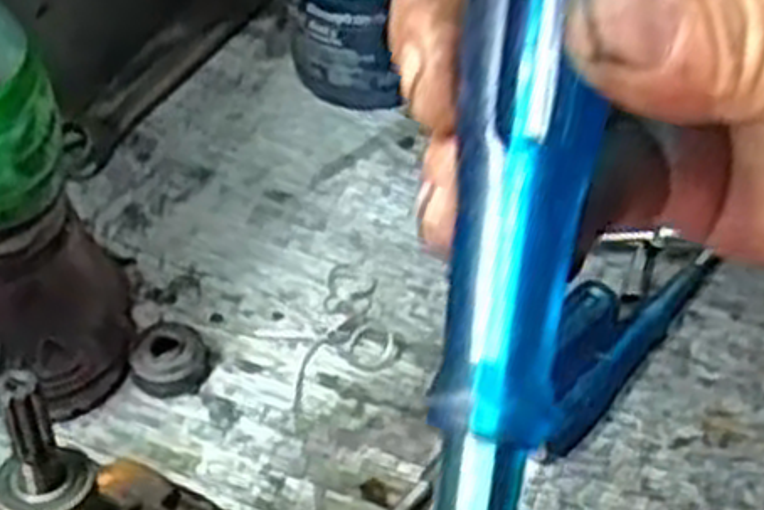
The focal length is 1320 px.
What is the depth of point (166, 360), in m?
0.650
